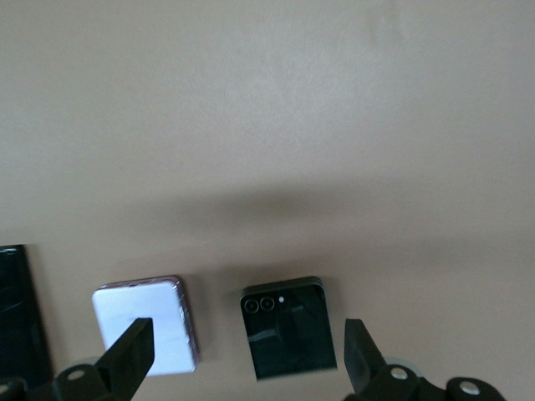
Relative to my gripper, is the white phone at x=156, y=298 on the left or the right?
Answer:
Left
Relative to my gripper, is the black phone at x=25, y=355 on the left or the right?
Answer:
Left
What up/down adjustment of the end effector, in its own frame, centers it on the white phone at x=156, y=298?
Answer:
25 millimetres down
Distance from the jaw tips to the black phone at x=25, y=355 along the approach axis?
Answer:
113 millimetres
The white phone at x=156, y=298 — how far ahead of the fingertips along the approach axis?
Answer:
101 millimetres
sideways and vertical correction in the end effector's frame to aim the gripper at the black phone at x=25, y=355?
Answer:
206 millimetres left, 82 millimetres down
